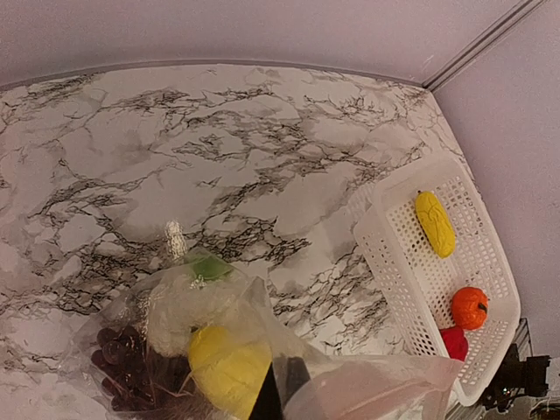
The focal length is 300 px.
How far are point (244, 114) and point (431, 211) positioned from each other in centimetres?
34.8

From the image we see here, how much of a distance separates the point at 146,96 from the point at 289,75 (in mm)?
255

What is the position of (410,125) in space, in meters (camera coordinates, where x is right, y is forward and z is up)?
(0.284, 0.607, 0.204)

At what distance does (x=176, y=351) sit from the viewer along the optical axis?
0.262 metres

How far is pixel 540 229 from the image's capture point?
55.4cm

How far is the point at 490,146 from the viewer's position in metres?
0.641

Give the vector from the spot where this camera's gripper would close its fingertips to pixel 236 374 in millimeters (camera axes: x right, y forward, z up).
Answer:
(-37, 105, -66)

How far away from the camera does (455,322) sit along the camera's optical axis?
0.448 meters

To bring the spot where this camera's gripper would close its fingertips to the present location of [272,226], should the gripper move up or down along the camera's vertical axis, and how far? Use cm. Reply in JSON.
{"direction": "up", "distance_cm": 4.0}

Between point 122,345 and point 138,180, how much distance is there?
19.2 cm

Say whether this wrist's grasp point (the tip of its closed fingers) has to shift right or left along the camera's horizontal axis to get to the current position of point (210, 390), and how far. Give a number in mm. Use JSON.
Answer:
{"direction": "left", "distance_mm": 58}

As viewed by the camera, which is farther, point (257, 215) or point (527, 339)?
point (527, 339)

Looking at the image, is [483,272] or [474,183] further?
[474,183]

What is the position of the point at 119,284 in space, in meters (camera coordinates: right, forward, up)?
(-0.181, 0.283, -0.075)

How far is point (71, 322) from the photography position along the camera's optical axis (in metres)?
0.245

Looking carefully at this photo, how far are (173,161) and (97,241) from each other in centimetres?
13.8

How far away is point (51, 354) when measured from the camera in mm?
223

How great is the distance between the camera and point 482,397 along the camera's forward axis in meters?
0.445

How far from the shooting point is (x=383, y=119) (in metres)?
0.567

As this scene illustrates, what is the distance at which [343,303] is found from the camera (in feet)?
1.275

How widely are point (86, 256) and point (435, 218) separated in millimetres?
516

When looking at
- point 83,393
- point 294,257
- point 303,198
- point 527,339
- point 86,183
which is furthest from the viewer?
point 527,339

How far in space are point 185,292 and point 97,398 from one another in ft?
0.530

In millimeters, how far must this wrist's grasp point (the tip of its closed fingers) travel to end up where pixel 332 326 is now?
299

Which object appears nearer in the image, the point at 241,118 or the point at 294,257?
the point at 294,257

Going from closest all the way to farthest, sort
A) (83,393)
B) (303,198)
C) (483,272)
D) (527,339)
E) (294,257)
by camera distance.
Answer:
(83,393) < (294,257) < (303,198) < (483,272) < (527,339)

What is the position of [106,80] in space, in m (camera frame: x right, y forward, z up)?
(-0.262, 0.347, 0.199)
